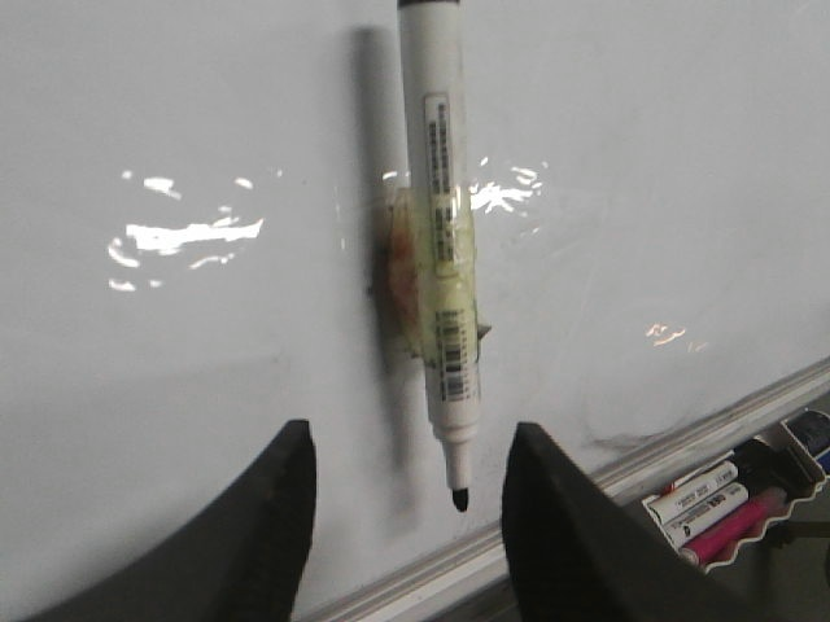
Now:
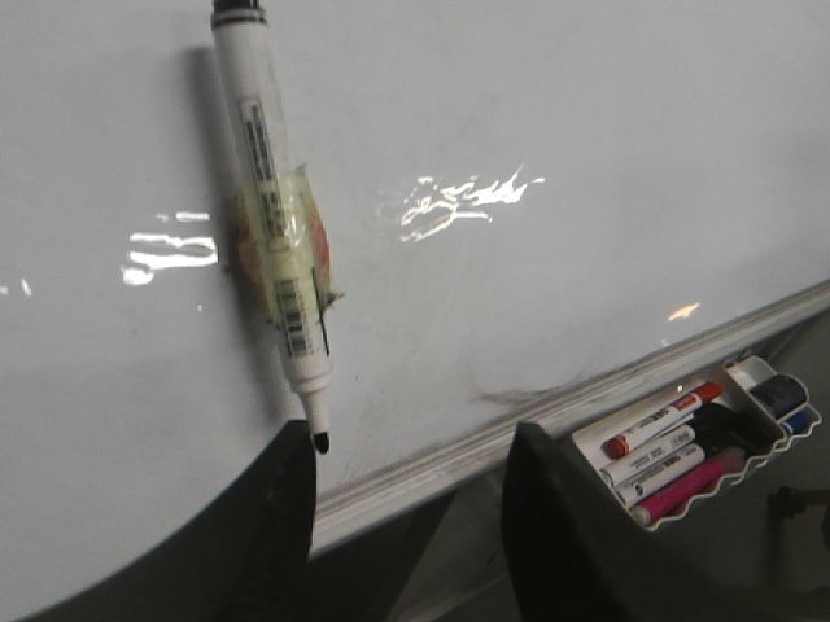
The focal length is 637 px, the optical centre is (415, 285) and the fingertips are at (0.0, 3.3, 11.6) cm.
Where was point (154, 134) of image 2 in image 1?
[312, 131]
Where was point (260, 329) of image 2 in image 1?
[395, 360]
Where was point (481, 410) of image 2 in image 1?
[591, 456]
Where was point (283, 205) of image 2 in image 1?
[457, 223]
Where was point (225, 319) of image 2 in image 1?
[363, 347]
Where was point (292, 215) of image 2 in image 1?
[465, 236]
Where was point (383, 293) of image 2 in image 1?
[513, 322]
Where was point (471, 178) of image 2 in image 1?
[605, 196]
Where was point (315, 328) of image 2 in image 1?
[473, 368]
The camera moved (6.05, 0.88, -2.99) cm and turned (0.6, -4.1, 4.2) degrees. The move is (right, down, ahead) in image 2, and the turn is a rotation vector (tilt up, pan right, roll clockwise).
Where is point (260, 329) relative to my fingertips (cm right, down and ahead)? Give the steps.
Same point in image 1: (395, 360)
Lens distortion: small
With the camera's turn undone = (395, 360) rotated by (-0.6, 4.1, -4.2) degrees = (446, 366)
Parallax in x = 446 − 260 = 186 px
Pixels from centre = 446 − 415 = 31 px
Depth = (focal length × move right − pixels from centre × move ahead) / parallax = (637 × 6.05 − 31 × (-2.99)) / 186 = (3853.85 − (-92.69)) / 186 = 3946.54 / 186 = 21.2 cm
Right of the camera = (x − centre x) × depth / focal length = (260 − 415) × 21.2 / 637 = -5.2 cm
Down from the camera = (y − centre y) × depth / focal length = (329 − 285) × 21.2 / 637 = 1.5 cm
From the fingertips = (right, down, depth) − fingertips = (-5.2, 1.5, 21.2) − (0.0, 3.3, 11.6) = (-5.2, -1.8, 9.6) cm
Is that point where the fingertips would close? no
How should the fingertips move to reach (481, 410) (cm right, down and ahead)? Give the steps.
Same point in image 1: (591, 456)
Lens distortion: small
With the camera's turn undone = (591, 456) rotated by (-0.6, 4.1, -4.2) degrees = (654, 452)
Parallax in x = 654 − 481 = 173 px
Pixels from centre = 654 − 415 = 239 px
Depth = (focal length × move right − pixels from centre × move ahead) / parallax = (637 × 6.05 − 239 × (-2.99)) / 173 = (3853.85 − (-714.61)) / 173 = 4568.46 / 173 = 26.4 cm
Right of the camera = (x − centre x) × depth / focal length = (481 − 415) × 26.4 / 637 = 2.7 cm
Down from the camera = (y − centre y) × depth / focal length = (410 − 285) × 26.4 / 637 = 5.2 cm
From the fingertips = (right, down, depth) − fingertips = (2.7, 5.2, 26.4) − (0.0, 3.3, 11.6) = (2.7, 1.9, 14.8) cm
Is that point where the fingertips would close? no
